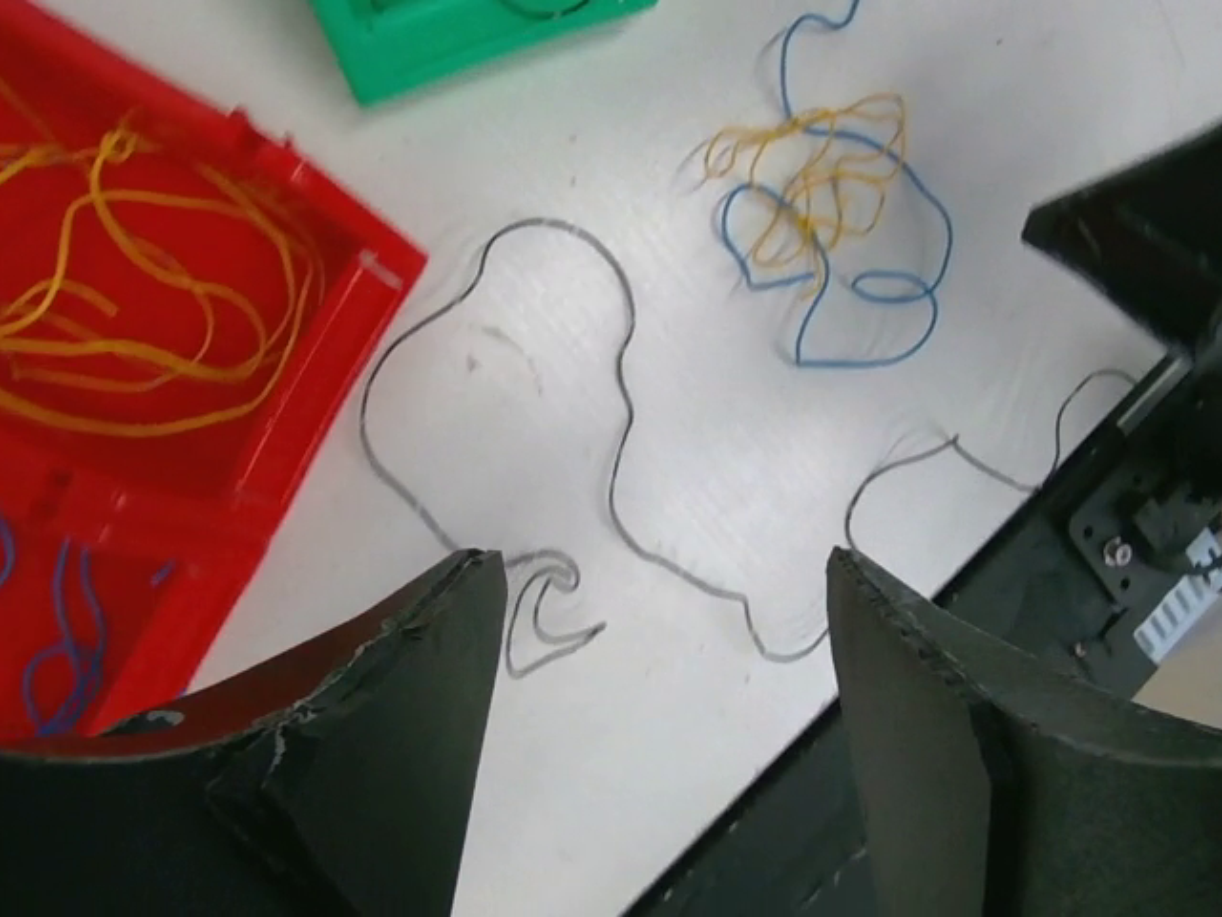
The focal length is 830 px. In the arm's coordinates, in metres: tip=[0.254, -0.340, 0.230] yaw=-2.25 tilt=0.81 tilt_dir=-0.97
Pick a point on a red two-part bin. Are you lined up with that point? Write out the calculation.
Red two-part bin: at (33, 663)
Going straight down, the gripper lands at: (528, 460)
Offset right in the picture ≈ -0.186 m
Offset up in the picture ≈ -0.070 m
Picture right, in the arm's axes = (cos(yaw), sin(yaw)) = (cos(-2.25), sin(-2.25)) = (-0.628, -0.778)
Picture up, in the arm's axes = (-sin(yaw), cos(yaw)) = (0.778, -0.628)
Move = offset right × picture right + offset up × picture up = -0.186 × (-0.628, -0.778) + (-0.070) × (0.778, -0.628) = (0.062, 0.189) m
New position = tip + move = (0.254, -0.340) + (0.062, 0.189) = (0.316, -0.151) m
Length of the move = √(0.062² + 0.189²) = 0.199 m
Lined up (within 0.02 m)? 0.199 ≥ 0.02, so no
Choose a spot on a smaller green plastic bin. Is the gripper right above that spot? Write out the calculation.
Smaller green plastic bin: at (405, 42)
Going straight down, the gripper lands at: (528, 460)
Offset right in the picture ≈ -0.045 m
Offset up in the picture ≈ 0.148 m
Picture right, in the arm's axes = (cos(yaw), sin(yaw)) = (cos(-2.25), sin(-2.25)) = (-0.628, -0.778)
Picture up, in the arm's axes = (-sin(yaw), cos(yaw)) = (0.778, -0.628)
Move = offset right × picture right + offset up × picture up = -0.045 × (-0.628, -0.778) + 0.148 × (0.778, -0.628) = (0.143, -0.058) m
New position = tip + move = (0.254, -0.340) + (0.143, -0.058) = (0.397, -0.398) m
Length of the move = √(0.143² + (-0.058)²) = 0.154 m
Lined up (within 0.02 m)? 0.154 ≥ 0.02, so no
